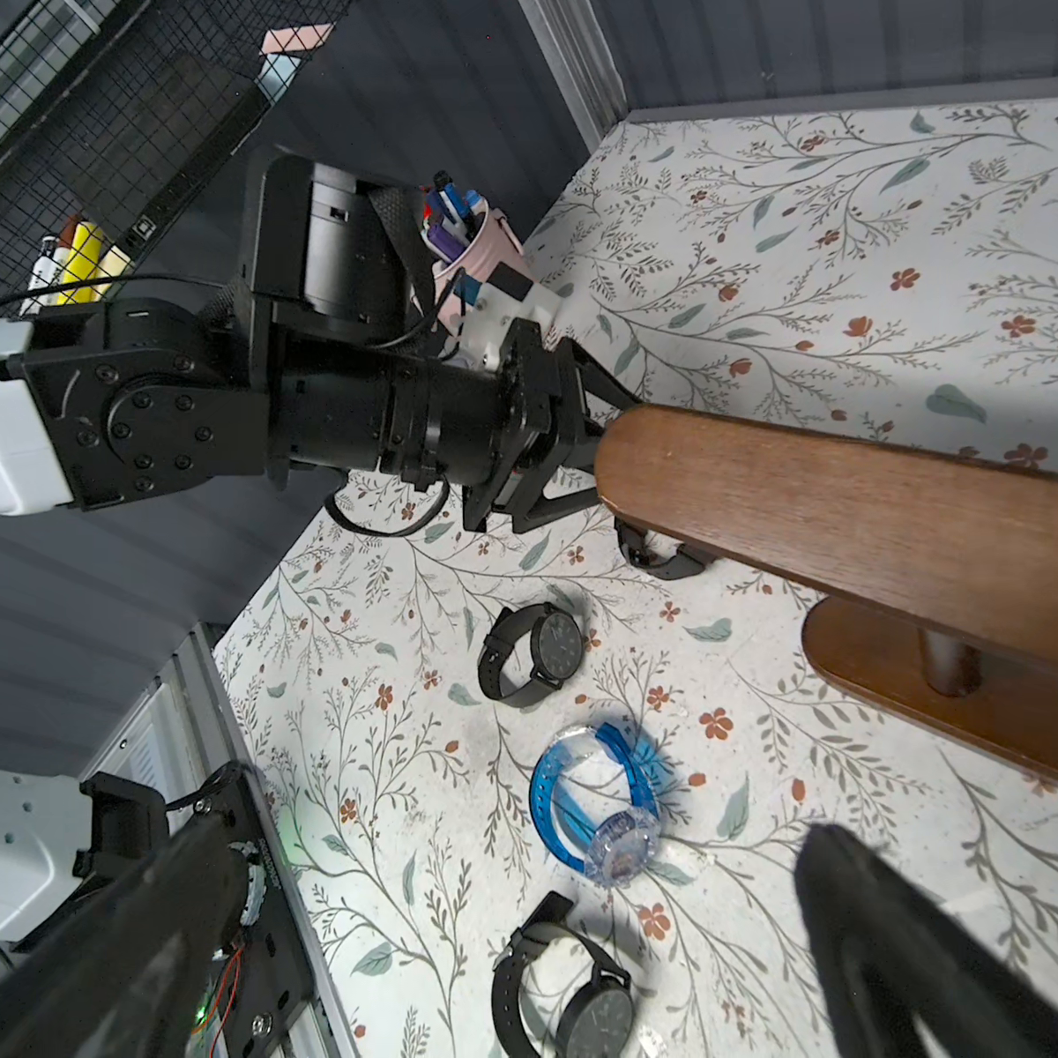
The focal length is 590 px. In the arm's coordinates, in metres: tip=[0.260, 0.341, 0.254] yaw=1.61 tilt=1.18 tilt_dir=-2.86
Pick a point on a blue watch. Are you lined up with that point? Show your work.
Blue watch: at (617, 843)
Where the gripper would land if lowered vertically: (803, 949)
Error right in the image ≈ -0.068 m
Error up in the image ≈ 0.041 m
Image right, in the arm's axes = (cos(yaw), sin(yaw)) = (cos(1.61), sin(1.61)) = (-0.039, 0.999)
Image up, in the arm's axes = (-sin(yaw), cos(yaw)) = (-0.999, -0.039)
Move = error right * image right + error up * image up = -0.068 * (-0.039, 0.999) + 0.041 * (-0.999, -0.039) = (-0.038, -0.070) m
New position = tip + move = (0.260, 0.341) + (-0.038, -0.070) = (0.222, 0.271) m
Length of the move = sqrt((-0.038)^2 + (-0.070)^2) = 0.080 m
Lined up (within 0.02 m)? 0.080 >= 0.02, so no
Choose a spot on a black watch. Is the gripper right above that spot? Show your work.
Black watch: at (558, 644)
Where the gripper would land if lowered vertically: (803, 949)
Error right in the image ≈ -0.100 m
Error up in the image ≈ 0.150 m
Image right, in the arm's axes = (cos(yaw), sin(yaw)) = (cos(1.61), sin(1.61)) = (-0.039, 0.999)
Image up, in the arm's axes = (-sin(yaw), cos(yaw)) = (-0.999, -0.039)
Move = error right * image right + error up * image up = -0.100 * (-0.039, 0.999) + 0.150 * (-0.999, -0.039) = (-0.146, -0.106) m
New position = tip + move = (0.260, 0.341) + (-0.146, -0.106) = (0.114, 0.235) m
Length of the move = sqrt((-0.146)^2 + (-0.106)^2) = 0.180 m
Lined up (within 0.02 m)? 0.180 >= 0.02, so no
